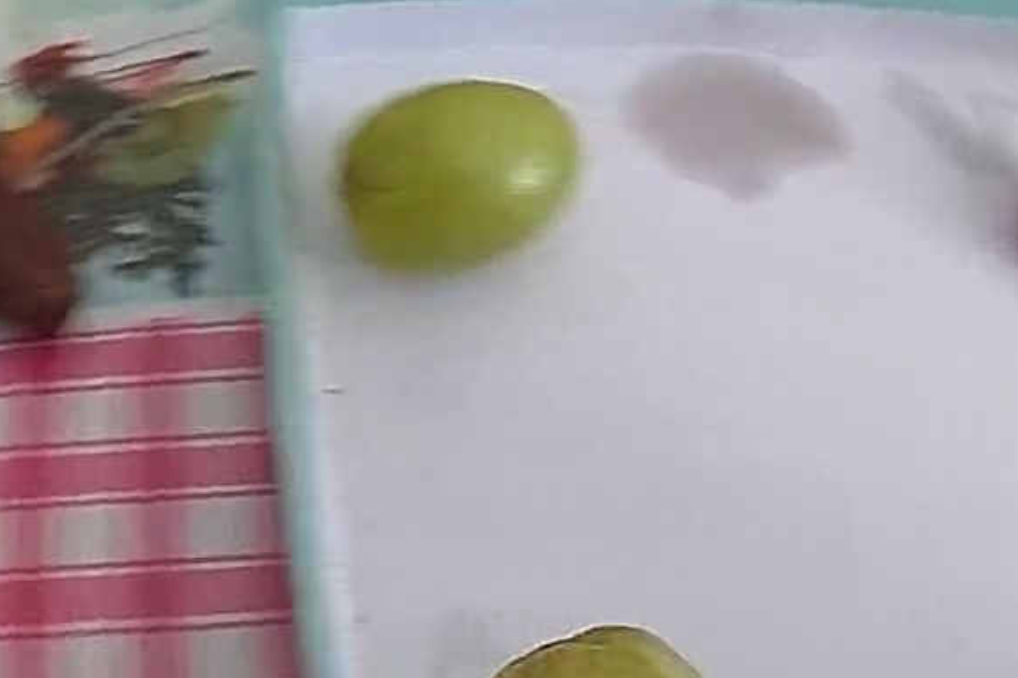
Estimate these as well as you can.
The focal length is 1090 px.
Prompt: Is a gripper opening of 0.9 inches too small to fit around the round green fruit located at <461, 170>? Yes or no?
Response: Yes

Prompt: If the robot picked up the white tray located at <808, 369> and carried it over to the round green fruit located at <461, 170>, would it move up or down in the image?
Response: up

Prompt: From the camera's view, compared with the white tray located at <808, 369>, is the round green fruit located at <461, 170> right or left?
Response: left

